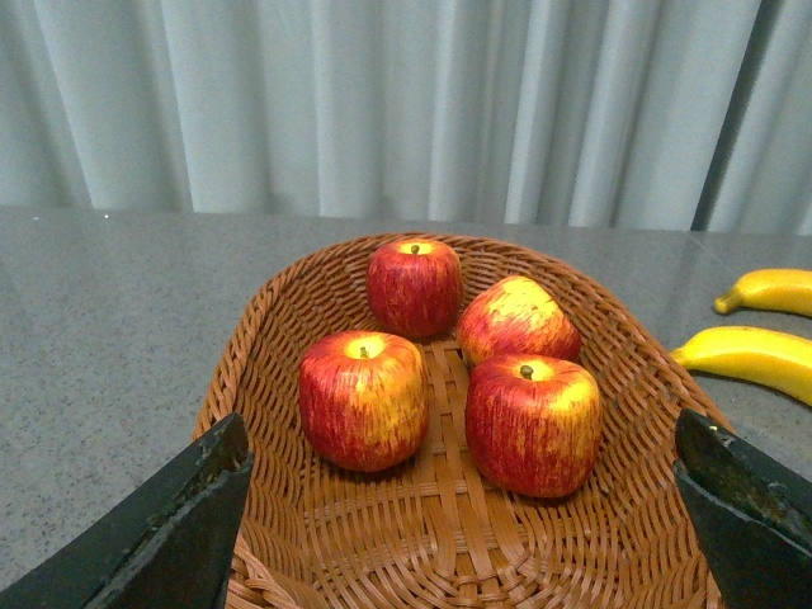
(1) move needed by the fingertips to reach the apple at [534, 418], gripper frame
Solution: 0.048 m to the right, then 0.087 m down, then 0.093 m forward
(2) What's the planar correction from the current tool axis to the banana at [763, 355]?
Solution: 0.244 m to the right, then 0.138 m down
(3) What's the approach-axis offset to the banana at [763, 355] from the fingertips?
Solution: 0.213 m
